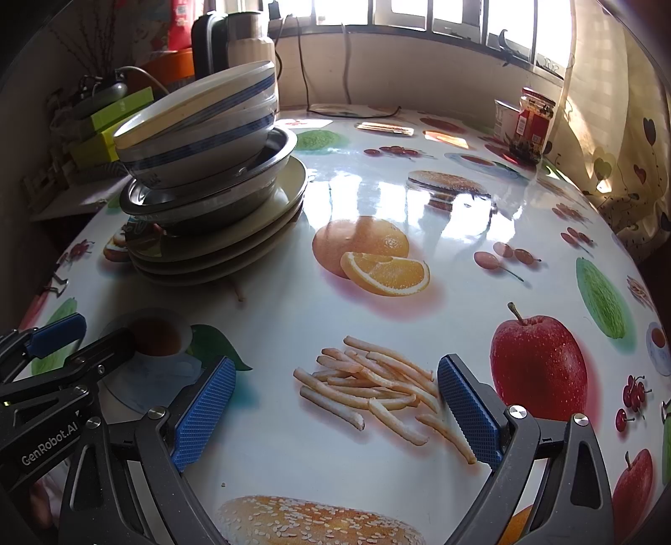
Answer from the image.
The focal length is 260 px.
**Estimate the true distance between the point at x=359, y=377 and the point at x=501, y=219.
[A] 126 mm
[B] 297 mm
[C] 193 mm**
C

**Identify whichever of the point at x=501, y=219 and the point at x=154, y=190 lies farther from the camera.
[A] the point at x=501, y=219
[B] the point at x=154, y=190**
A

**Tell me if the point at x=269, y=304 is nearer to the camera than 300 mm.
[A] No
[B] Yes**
B

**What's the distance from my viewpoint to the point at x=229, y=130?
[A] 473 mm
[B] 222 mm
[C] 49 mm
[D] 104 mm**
D

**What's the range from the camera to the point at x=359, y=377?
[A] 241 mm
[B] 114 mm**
B

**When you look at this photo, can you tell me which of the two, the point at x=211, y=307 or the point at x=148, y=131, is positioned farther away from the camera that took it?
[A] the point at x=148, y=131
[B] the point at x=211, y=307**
B

